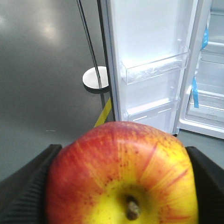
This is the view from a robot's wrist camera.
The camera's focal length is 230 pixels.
(1) Point [176, 48] is less than 2000 mm from camera, true? Reply YES or NO.
Solution: YES
(2) In this photo, does the apple near [122, 173] lie less than 200 mm from the point the shot was taken from? Reply YES or NO.
Solution: YES
(3) In this picture, how far from the camera is point [157, 110], in mm? Just the number.
Solution: 1177
(4) Camera distance of point [185, 148], in mm? Just the number.
Solution: 108
(5) Please tell me the depth of point [31, 171] as seen from the camera. [mm] Just the number.
Solution: 91
(6) What's the camera's distance to point [56, 147], in mm? Just the number.
Solution: 114
(7) If you measured from the camera, would point [169, 169] or point [38, 69] be closer?
Solution: point [169, 169]
